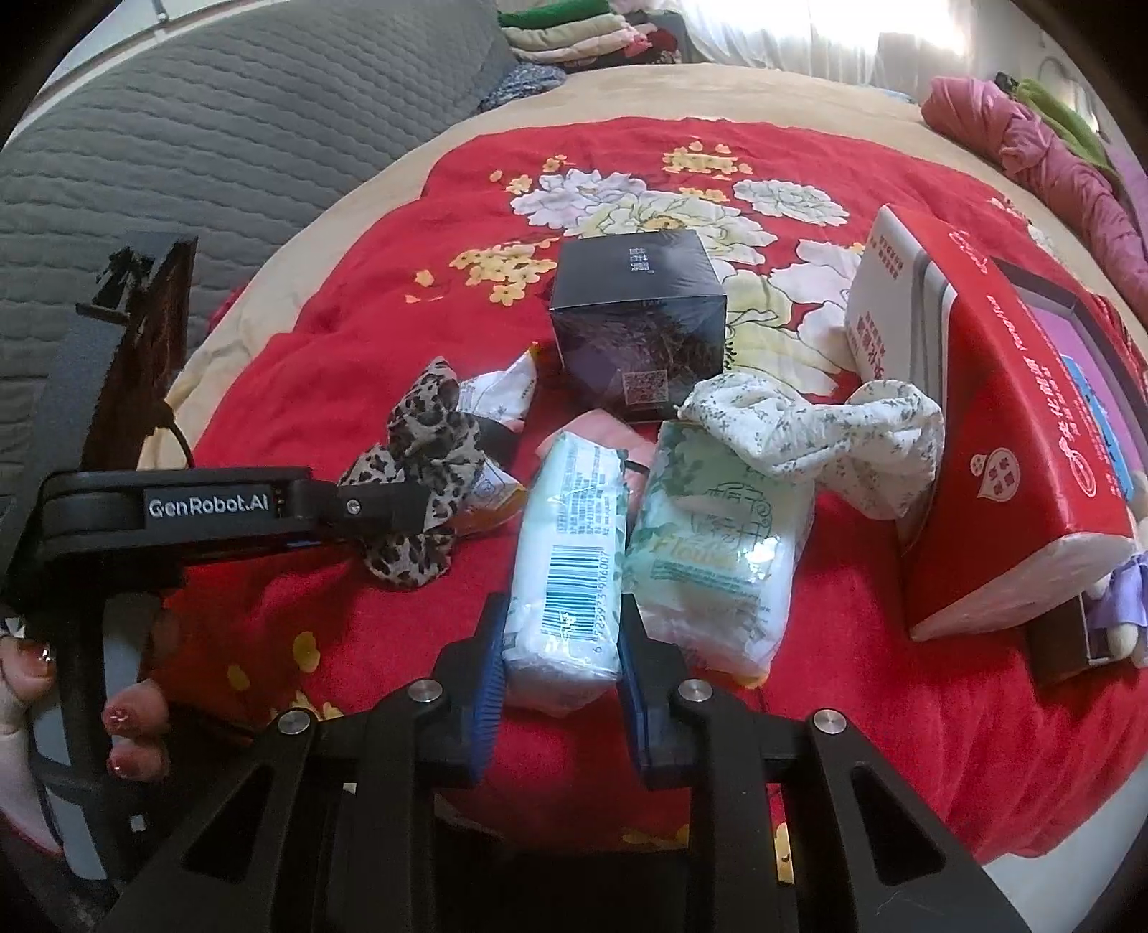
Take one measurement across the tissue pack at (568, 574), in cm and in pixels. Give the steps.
Physical span ≈ 2.7 cm
Opposite edges: (513, 571), (621, 577)
Span in pixels = √((621 − 513)² + (577 − 571)²) = 108 px
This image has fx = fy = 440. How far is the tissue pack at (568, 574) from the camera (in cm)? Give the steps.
Depth = focal length × physical span / span in pixels = 440 × 2.7 / 108 = 11.0 cm
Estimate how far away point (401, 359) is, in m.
0.257
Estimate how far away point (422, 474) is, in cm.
15.9
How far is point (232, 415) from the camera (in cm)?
27.2
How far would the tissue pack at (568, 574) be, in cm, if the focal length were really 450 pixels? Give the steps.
Depth = focal length × physical span / span in pixels = 450 × 2.7 / 108 = 11.2 cm
